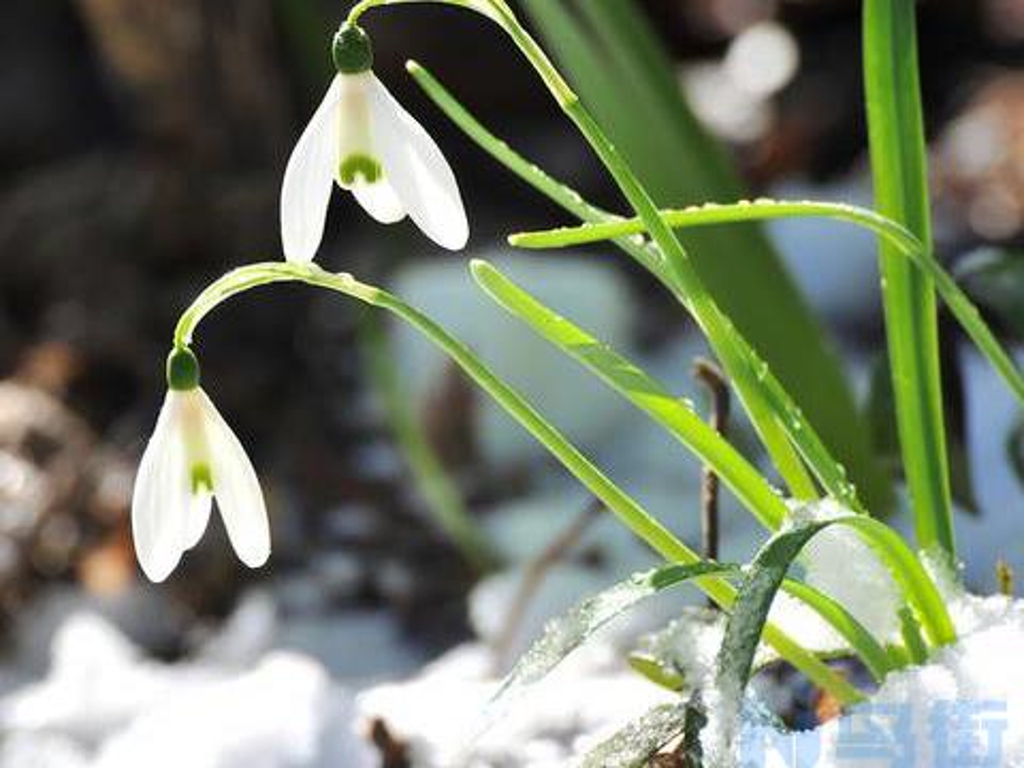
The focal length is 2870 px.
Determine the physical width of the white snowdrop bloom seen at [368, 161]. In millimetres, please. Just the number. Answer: 18
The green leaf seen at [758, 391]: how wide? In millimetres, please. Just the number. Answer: 5
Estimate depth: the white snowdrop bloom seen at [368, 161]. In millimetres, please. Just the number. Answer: 329
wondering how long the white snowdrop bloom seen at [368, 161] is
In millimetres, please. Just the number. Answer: 27
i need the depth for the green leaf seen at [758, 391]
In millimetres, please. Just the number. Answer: 356
